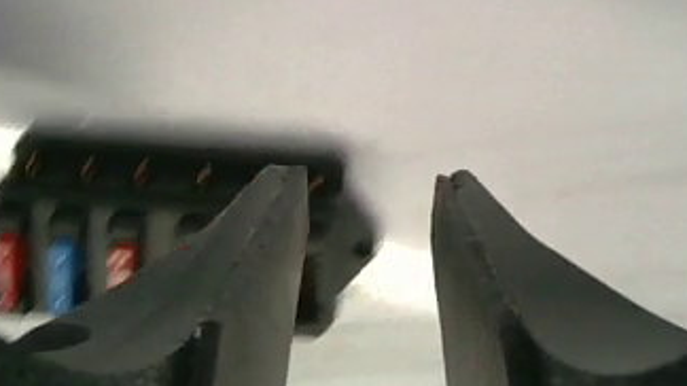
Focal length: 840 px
How far ahead, along the approach direction, is the red fuse at pixel (11, 249) from the gripper fingers?

around 2.3 centimetres

Which way should the end effector shift to line up with the red fuse at pixel (11, 249), left or right?

left

